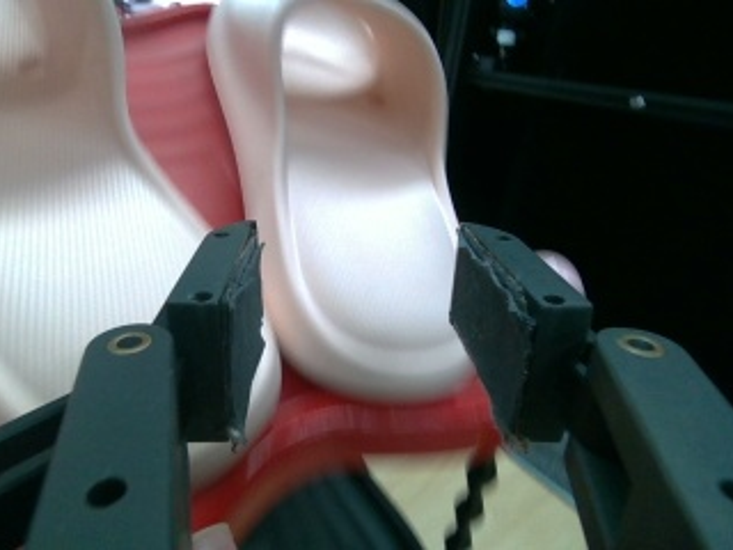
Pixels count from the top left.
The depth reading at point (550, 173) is 52.8 in.
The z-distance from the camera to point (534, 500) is 22.2 in.
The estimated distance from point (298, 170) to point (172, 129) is 2.6 in.
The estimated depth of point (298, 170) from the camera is 9.9 in.
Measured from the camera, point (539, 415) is 3.3 in away.
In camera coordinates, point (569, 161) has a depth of 50.9 in.
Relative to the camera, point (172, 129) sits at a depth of 9.6 in.
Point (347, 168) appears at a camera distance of 10.5 in.
